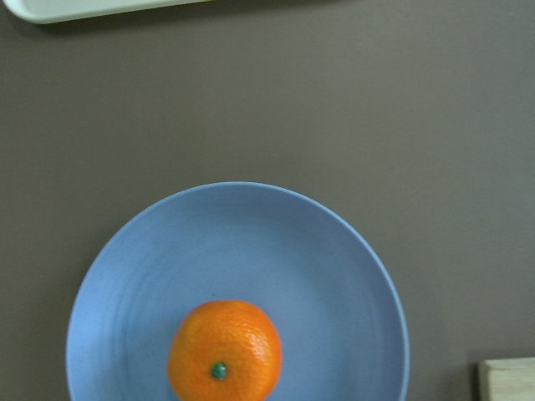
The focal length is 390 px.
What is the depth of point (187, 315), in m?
0.28
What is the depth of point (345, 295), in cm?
26.7
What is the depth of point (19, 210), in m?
0.30
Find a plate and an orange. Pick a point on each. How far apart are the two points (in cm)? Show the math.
Plate: pixel (334, 276), depth ~ 26.9 cm
Orange: pixel (224, 349), depth ~ 22.9 cm
Difference across the image ~ 8.0 cm
Depth difference = 26.9 - 22.9 = 4.0 cm
Distance = sqrt(difference across the image**2 + depth difference**2) = sqrt(8.0**2 + 4.0**2) = 8.9 cm
